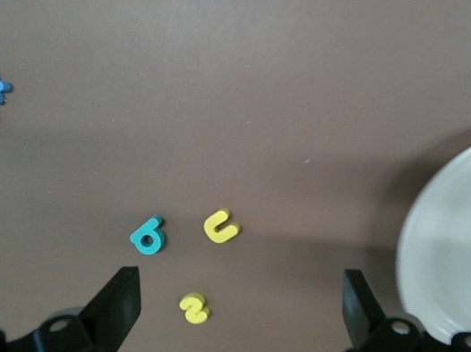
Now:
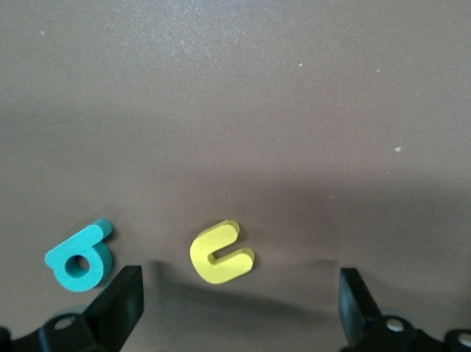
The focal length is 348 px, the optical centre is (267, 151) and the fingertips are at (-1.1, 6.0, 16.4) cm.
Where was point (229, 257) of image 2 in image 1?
[225, 228]
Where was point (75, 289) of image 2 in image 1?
[147, 253]
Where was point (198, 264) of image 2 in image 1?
[209, 233]
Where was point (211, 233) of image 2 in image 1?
[214, 216]
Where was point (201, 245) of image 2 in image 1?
[209, 223]
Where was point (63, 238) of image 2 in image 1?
[137, 226]
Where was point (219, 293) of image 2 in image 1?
[223, 248]
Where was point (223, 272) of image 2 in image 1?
[222, 237]
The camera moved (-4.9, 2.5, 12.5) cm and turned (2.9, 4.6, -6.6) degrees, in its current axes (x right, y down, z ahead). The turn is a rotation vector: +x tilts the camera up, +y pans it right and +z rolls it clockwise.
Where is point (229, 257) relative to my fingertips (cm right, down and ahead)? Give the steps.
Same point in image 1: (225, 228)
Lens distortion: too large to triangulate
Depth: about 15.1 cm
Right of the camera = (x - centre x) * depth / focal length = (229 - 267) * 15.1 / 348 = -1.6 cm
Down from the camera = (y - centre y) * depth / focal length = (257 - 151) * 15.1 / 348 = 4.6 cm
From the fingertips = (right, down, depth) - fingertips = (-1.6, 4.6, 15.1) - (-1.1, 6.0, 16.4) = (-0.5, -1.4, -1.3) cm
Between the fingers? maybe
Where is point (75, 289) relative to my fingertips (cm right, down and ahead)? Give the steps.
Same point in image 1: (147, 253)
Lens distortion: small
Without the rotation = (147, 253) rotated by (-2.9, -4.6, 6.6) degrees = (100, 259)
Shift in y = 259 - 289 = -30 px
Pixels from centre = 259 - 151 = 108 px
Depth = (focal length * move down - pixels from centre * move ahead) / shift = (348 * 2.5 - 108 * 12.5) / (-30) = (870 - 1350) / (-30) = -480 / (-30) = 16.0 cm
Right of the camera = (x - centre x) * depth / focal length = (75 - 267) * 16.0 / 348 = -8.8 cm
Down from the camera = (y - centre y) * depth / focal length = (289 - 151) * 16.0 / 348 = 6.3 cm
From the fingertips = (right, down, depth) - fingertips = (-8.8, 6.3, 16.0) - (-1.1, 6.0, 16.4) = (-7.7, 0.3, -0.4) cm
Between the fingers? no
